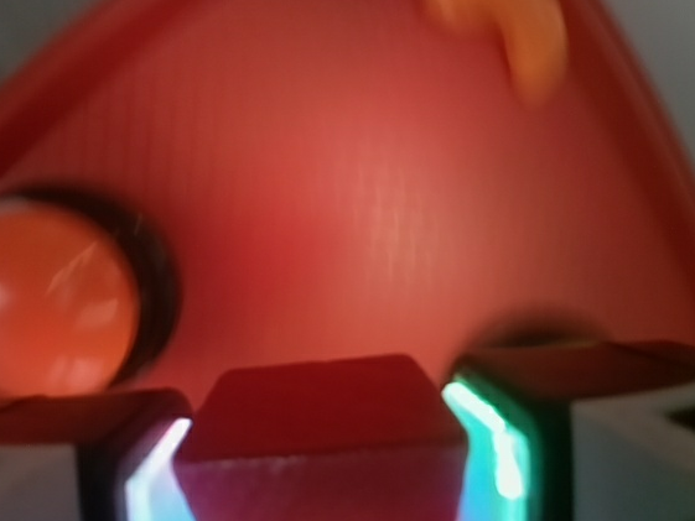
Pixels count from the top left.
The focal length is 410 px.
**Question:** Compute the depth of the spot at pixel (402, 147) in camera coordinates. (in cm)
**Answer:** Around 16.1cm.

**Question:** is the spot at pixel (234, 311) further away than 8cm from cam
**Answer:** Yes.

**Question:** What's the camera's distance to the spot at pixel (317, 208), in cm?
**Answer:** Close to 15.9cm.

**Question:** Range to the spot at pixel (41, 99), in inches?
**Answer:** The spot at pixel (41, 99) sits about 5.3in away.

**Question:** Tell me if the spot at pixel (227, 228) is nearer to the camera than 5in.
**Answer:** No.

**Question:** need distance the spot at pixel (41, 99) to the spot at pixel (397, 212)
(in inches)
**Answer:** About 5.4in.

